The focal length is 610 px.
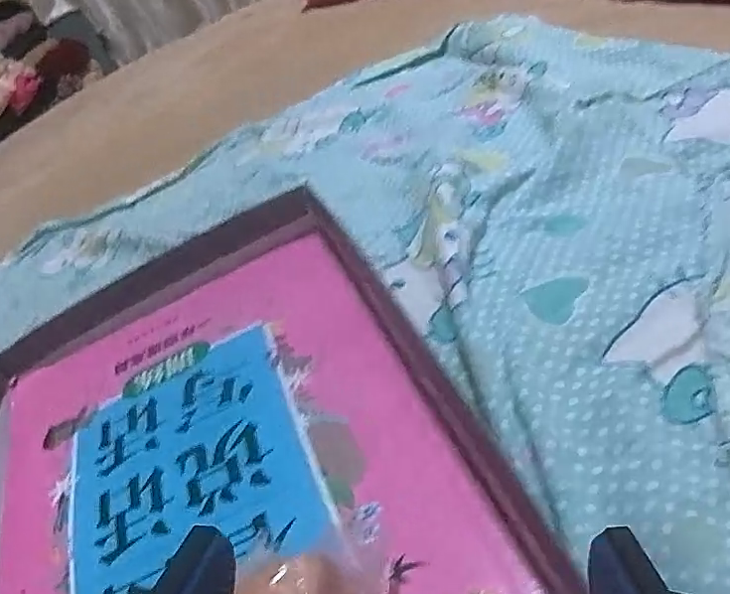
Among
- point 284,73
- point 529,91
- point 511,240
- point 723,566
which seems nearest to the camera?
point 723,566

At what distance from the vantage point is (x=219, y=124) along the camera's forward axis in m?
0.643

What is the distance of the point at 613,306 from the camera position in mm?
220

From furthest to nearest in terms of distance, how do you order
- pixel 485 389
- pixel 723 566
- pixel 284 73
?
pixel 284 73 > pixel 485 389 > pixel 723 566

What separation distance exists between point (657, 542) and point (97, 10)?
2902 millimetres

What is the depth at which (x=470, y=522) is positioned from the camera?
0.573 ft

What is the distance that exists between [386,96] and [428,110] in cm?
8.4

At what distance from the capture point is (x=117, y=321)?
0.340 m

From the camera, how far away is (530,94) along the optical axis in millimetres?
384

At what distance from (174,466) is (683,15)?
0.559m

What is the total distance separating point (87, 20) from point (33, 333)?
253.7cm

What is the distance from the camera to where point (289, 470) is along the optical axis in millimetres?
217

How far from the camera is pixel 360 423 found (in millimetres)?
224

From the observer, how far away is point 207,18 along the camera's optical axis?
2.561 meters

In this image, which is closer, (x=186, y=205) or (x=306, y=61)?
(x=186, y=205)

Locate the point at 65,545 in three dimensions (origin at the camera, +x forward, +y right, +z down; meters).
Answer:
(0.224, -0.131, 0.101)

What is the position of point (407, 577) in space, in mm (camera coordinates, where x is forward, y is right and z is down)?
(167, 12, 82)

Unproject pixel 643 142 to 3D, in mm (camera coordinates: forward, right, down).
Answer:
(301, 147, -87)

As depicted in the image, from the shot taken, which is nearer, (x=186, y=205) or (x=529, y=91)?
(x=529, y=91)

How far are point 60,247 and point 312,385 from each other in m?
0.411

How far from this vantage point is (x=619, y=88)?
1.152ft

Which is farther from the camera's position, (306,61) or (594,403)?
(306,61)

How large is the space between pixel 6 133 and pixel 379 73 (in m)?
1.608
